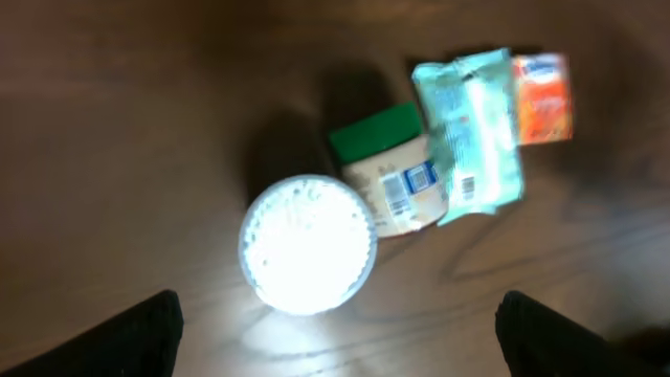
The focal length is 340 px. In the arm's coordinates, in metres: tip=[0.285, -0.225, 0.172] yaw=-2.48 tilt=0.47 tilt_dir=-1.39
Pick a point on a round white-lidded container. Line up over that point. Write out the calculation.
Round white-lidded container: at (309, 244)
Spot straight below the gripper: (295, 243)
Offset right in the picture ≈ 0.007 m
Offset up in the picture ≈ -0.001 m
Picture right, in the arm's axes = (cos(yaw), sin(yaw)) = (cos(-2.48), sin(-2.48)) = (-0.789, -0.614)
Picture up, in the arm's axes = (-sin(yaw), cos(yaw)) = (0.614, -0.789)
Move = offset right × picture right + offset up × picture up = 0.007 × (-0.789, -0.614) + (-0.001) × (0.614, -0.789) = (-0.006, -0.004) m
Target = tip + move = (0.285, -0.225) + (-0.006, -0.004) = (0.279, -0.229) m
Length of the move = √((-0.006)² + (-0.004)²) = 0.007 m
Lined up before moving (within 0.02 m)? 0.007 < 0.02, so yes
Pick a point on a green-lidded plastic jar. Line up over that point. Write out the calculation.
Green-lidded plastic jar: at (393, 172)
Spot straight below the gripper: (295, 243)
Offset right in the picture ≈ 0.064 m
Offset up in the picture ≈ 0.040 m
Picture right, in the arm's axes = (cos(yaw), sin(yaw)) = (cos(-2.48), sin(-2.48)) = (-0.789, -0.614)
Picture up, in the arm's axes = (-sin(yaw), cos(yaw)) = (0.614, -0.789)
Move = offset right × picture right + offset up × picture up = 0.064 × (-0.789, -0.614) + 0.040 × (0.614, -0.789) = (-0.026, -0.071) m
Target = tip + move = (0.285, -0.225) + (-0.026, -0.071) = (0.259, -0.296) m
Length of the move = √((-0.026)² + (-0.071)²) = 0.076 m
Lined up before moving (within 0.02 m)? 0.076 ≥ 0.02, so no
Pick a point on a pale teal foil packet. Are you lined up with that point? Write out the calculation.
Pale teal foil packet: at (468, 132)
Spot straight below the gripper: (295, 243)
Offset right in the picture ≈ 0.143 m
Offset up in the picture ≈ 0.073 m
Picture right, in the arm's axes = (cos(yaw), sin(yaw)) = (cos(-2.48), sin(-2.48)) = (-0.789, -0.614)
Picture up, in the arm's axes = (-sin(yaw), cos(yaw)) = (0.614, -0.789)
Move = offset right × picture right + offset up × picture up = 0.143 × (-0.789, -0.614) + 0.073 × (0.614, -0.789) = (-0.068, -0.145) m
Target = tip + move = (0.285, -0.225) + (-0.068, -0.145) = (0.217, -0.370) m
Length of the move = √((-0.068)² + (-0.145)²) = 0.160 m
Lined up (within 0.02 m)? 0.160 ≥ 0.02, so no
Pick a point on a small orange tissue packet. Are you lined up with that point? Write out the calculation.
Small orange tissue packet: at (542, 98)
Spot straight below the gripper: (295, 243)
Offset right in the picture ≈ 0.206 m
Offset up in the picture ≈ 0.102 m
Picture right, in the arm's axes = (cos(yaw), sin(yaw)) = (cos(-2.48), sin(-2.48)) = (-0.789, -0.614)
Picture up, in the arm's axes = (-sin(yaw), cos(yaw)) = (0.614, -0.789)
Move = offset right × picture right + offset up × picture up = 0.206 × (-0.789, -0.614) + 0.102 × (0.614, -0.789) = (-0.100, -0.207) m
Target = tip + move = (0.285, -0.225) + (-0.100, -0.207) = (0.185, -0.432) m
Length of the move = √((-0.100)² + (-0.207)²) = 0.230 m
Lined up (within 0.02 m)? 0.230 ≥ 0.02, so no
